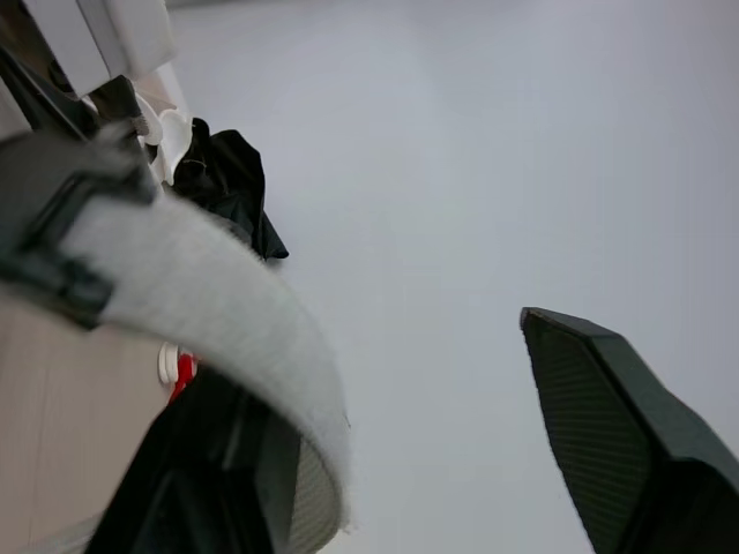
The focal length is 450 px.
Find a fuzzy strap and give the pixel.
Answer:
(219, 312)

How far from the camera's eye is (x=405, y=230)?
31.19 inches

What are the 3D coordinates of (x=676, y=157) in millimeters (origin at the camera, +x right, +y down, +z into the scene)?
(536, -210, 779)

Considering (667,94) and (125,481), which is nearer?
(125,481)

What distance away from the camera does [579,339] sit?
75 mm

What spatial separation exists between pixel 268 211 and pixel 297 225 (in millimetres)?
62

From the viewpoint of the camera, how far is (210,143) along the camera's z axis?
0.62m

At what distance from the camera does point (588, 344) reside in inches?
2.89

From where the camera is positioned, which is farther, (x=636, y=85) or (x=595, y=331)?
(x=636, y=85)

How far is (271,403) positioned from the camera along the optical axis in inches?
2.48

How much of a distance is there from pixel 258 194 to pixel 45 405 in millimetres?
472

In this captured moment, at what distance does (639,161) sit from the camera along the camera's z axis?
0.78 meters

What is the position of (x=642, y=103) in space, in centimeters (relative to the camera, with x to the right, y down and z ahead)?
(50.1, -32.1, 81.9)

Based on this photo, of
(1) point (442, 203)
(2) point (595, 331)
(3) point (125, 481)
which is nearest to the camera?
(3) point (125, 481)

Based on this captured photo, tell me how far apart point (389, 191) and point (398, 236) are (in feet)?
0.30

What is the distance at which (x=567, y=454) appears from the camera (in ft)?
0.26

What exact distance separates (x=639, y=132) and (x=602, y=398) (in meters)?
0.90

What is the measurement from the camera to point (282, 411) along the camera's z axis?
0.209ft
